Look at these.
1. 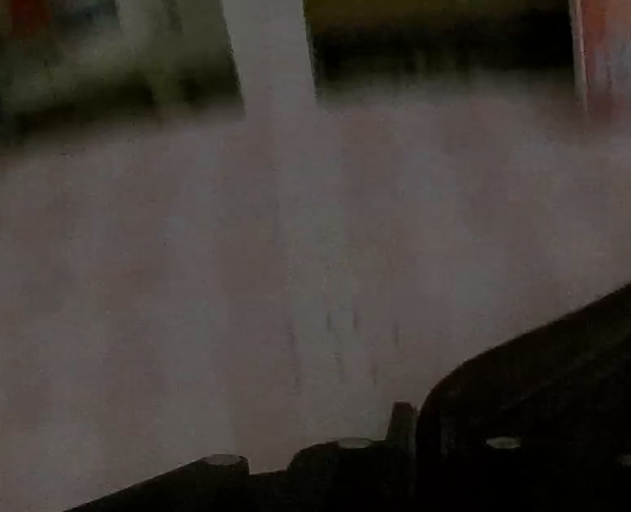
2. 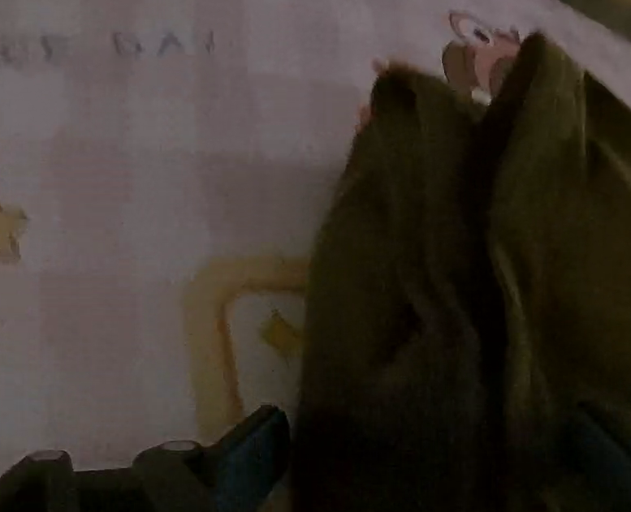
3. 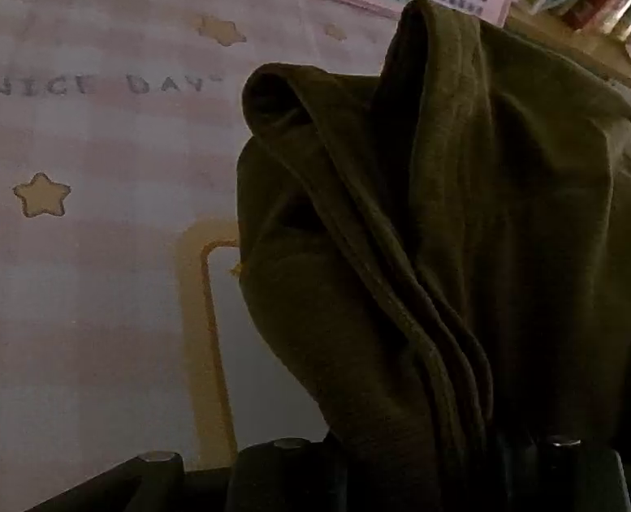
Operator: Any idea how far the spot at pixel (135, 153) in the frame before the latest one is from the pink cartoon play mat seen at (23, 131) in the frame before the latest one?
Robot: About 1.6 inches.
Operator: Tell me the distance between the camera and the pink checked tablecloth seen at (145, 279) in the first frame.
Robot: About 9.8 inches.
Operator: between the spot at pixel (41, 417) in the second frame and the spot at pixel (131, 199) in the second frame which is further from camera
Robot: The spot at pixel (131, 199) in the second frame.
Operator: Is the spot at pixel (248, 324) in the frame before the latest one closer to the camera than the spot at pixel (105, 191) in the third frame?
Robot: Yes.
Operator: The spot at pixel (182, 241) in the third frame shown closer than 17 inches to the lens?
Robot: Yes.
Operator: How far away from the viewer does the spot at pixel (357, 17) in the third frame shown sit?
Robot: About 19.9 inches.
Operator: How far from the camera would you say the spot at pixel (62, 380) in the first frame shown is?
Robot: About 8.8 inches.
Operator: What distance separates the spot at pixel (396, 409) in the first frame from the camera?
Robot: About 7.5 inches.
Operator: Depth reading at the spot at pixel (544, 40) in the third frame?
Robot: About 25.0 inches.
